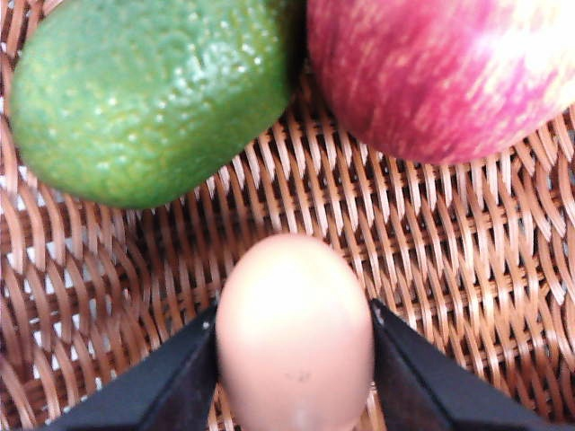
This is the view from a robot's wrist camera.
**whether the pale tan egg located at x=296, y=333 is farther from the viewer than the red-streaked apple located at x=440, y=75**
yes

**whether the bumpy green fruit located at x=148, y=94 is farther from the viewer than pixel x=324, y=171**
no

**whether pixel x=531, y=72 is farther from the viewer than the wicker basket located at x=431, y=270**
no

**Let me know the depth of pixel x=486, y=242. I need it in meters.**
0.135 meters

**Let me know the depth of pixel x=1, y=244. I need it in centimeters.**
10.1 centimeters

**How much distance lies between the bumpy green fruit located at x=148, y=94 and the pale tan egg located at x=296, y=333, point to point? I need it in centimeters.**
6.3 centimeters

